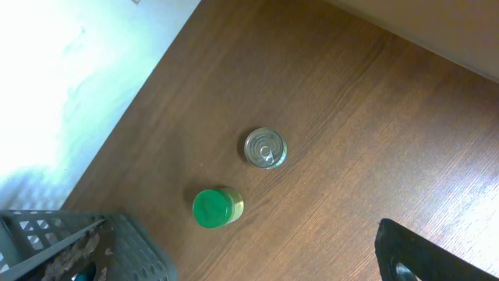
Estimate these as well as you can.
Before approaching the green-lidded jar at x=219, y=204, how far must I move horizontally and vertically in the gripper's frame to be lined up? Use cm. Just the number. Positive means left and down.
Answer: [4.8, 20.2]
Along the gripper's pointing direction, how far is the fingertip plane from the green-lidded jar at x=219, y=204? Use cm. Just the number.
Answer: 26.7
